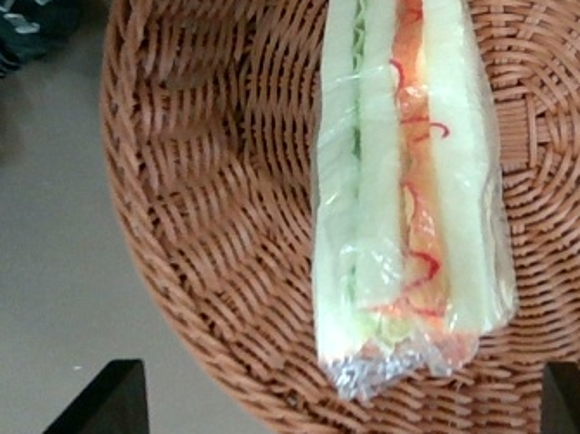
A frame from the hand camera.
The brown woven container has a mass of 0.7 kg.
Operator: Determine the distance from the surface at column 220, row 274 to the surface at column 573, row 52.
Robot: approximately 17.2 centimetres
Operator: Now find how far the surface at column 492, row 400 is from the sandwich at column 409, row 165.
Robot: approximately 14.7 centimetres
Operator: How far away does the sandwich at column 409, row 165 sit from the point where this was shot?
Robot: approximately 19.5 centimetres
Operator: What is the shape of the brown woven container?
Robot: Round
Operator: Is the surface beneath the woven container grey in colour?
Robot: Yes, it is grey.
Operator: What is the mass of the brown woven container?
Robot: The mass of the brown woven container is 0.7 kg.
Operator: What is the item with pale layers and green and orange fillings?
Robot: It is a sandwich.
